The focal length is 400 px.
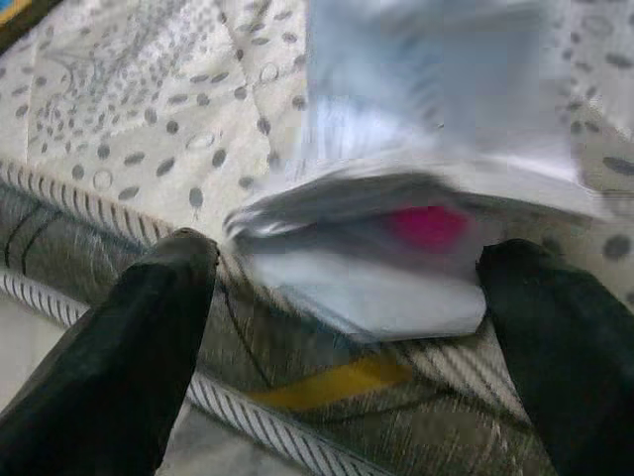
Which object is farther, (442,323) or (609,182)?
(609,182)

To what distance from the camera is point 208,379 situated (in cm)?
15.4

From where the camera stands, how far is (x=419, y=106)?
0.105 meters

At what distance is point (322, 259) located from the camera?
0.102 m

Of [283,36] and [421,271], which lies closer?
[421,271]

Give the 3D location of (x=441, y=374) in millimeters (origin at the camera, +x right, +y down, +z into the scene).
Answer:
(28, 32, 92)

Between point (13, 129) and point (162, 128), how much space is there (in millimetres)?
78

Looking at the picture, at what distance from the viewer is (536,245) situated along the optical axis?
0.091 metres

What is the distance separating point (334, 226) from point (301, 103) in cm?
6.6

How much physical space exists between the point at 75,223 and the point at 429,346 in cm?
13.1

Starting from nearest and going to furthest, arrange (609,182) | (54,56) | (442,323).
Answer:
(442,323)
(609,182)
(54,56)

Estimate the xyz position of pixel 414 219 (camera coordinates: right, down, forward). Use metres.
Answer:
(0.023, -0.004, 0.095)

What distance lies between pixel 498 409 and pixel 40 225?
17.0 centimetres

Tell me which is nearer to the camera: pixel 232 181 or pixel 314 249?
pixel 314 249

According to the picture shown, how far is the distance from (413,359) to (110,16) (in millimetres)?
234

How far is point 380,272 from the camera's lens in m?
0.096

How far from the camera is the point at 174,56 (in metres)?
0.185

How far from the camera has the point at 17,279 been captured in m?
0.203

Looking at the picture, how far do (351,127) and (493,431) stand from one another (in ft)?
0.279

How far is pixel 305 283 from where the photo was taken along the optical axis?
3.94 inches

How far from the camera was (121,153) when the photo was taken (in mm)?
157

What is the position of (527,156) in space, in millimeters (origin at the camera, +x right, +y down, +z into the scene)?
(51, -19, 98)

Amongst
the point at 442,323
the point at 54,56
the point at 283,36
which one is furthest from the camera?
the point at 54,56
